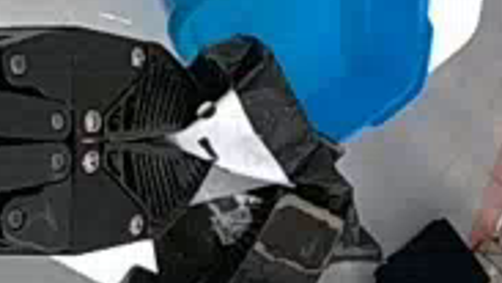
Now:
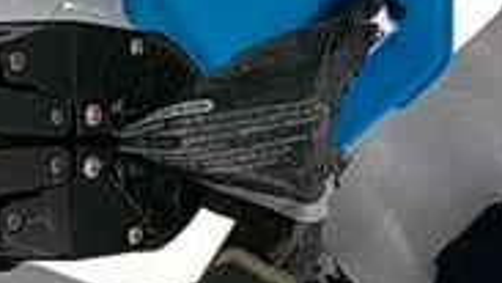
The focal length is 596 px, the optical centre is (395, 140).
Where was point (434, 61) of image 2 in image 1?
[410, 85]
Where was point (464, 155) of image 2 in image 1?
[412, 170]
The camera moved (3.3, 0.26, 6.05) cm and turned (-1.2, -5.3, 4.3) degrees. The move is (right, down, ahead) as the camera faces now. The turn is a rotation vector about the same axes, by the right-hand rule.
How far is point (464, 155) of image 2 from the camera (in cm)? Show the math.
In image 1: (412, 170)
Lens distortion: small
With the camera's turn undone = (412, 170) rotated by (1.2, 5.3, -4.3) degrees = (469, 154)
Parallax in x = 469 − 464 = 5 px, too small to triangulate
Depth by eye ≈ 389.8 cm
